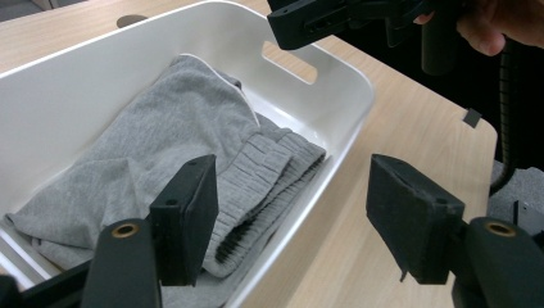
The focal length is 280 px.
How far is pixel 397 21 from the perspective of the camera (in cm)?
13.9

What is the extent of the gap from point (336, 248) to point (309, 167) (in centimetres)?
7.9

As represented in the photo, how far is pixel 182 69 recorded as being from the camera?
27.4cm

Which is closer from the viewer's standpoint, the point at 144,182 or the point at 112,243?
the point at 112,243

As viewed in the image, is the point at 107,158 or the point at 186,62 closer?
the point at 107,158

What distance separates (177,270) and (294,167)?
0.19 metres

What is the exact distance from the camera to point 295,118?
0.34 m

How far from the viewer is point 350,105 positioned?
0.927 ft

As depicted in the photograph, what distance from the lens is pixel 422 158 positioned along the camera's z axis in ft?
1.18

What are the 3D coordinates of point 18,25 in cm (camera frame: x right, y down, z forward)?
(-31.4, -16.0, 34.4)

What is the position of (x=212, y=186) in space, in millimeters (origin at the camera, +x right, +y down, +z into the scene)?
(-20, 11, 93)

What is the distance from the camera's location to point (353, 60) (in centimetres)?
46.0

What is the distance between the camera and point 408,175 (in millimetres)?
83

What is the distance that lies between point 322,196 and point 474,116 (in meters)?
0.32

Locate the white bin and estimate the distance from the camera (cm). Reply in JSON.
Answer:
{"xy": [334, 82], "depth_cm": 28.7}

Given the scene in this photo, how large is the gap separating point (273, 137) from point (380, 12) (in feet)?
0.49

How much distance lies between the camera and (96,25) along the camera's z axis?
379 mm

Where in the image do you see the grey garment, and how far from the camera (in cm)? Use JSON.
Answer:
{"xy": [186, 148], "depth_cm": 24.7}

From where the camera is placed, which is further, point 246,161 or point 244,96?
point 244,96
